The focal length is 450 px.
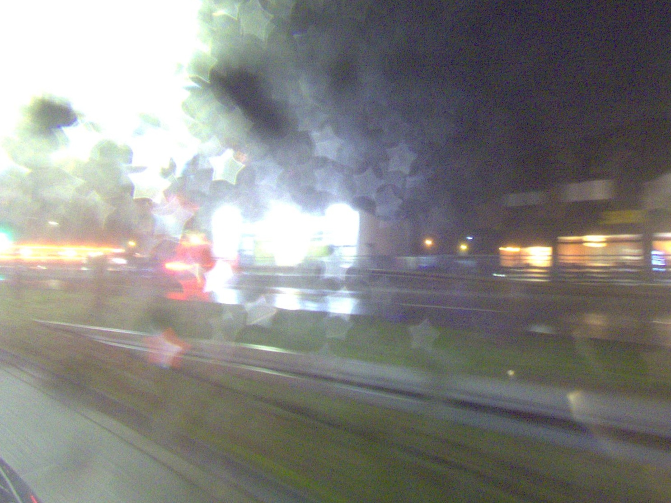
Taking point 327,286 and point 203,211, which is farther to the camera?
point 203,211

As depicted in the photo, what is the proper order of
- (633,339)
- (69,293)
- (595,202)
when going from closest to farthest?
(633,339) → (69,293) → (595,202)

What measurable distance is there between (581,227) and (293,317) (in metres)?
20.1

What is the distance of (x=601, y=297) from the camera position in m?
12.5

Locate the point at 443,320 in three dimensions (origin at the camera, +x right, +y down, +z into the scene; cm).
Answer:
(233, 144, 955)

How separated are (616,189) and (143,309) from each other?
22837mm

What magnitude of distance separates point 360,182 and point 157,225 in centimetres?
1484

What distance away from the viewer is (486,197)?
87.5 ft

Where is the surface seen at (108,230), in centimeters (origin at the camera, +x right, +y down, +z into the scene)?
(-619, -55, 1271)

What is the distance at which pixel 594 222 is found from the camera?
23199 mm

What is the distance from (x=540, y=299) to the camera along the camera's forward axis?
1347 centimetres

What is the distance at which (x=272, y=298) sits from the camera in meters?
15.8

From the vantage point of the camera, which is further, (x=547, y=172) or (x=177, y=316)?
(x=547, y=172)

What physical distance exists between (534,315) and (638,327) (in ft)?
8.07

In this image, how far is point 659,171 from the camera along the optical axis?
21.7 meters

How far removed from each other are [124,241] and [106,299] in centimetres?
4459

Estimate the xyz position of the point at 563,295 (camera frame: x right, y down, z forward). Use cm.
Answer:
(683, 129, 1311)

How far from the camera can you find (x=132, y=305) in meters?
13.4

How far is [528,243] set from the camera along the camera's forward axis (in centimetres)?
2529

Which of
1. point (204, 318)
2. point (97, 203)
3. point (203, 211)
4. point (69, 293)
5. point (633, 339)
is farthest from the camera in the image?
point (203, 211)

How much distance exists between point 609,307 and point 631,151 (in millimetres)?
14453

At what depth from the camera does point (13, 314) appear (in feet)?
38.4

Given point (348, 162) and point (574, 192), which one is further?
point (574, 192)
